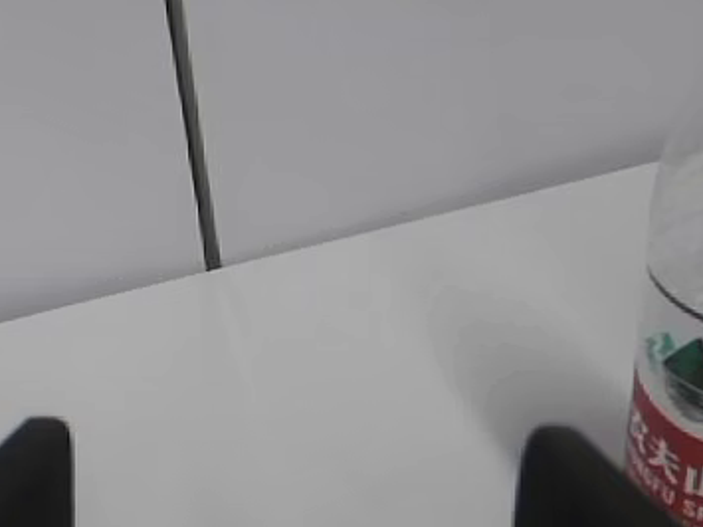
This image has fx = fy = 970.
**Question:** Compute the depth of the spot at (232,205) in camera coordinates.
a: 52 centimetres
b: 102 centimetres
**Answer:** a

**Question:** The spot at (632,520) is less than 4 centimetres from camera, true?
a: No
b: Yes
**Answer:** a

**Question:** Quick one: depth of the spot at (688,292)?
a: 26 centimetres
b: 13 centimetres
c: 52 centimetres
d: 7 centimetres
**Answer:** a

